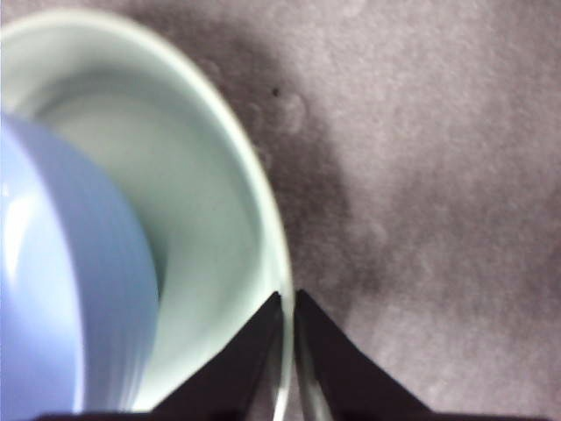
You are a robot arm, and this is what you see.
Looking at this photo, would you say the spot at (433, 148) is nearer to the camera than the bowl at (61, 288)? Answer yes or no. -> yes
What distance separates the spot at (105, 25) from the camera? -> The spot at (105, 25) lies at roughly 5.7 inches from the camera.
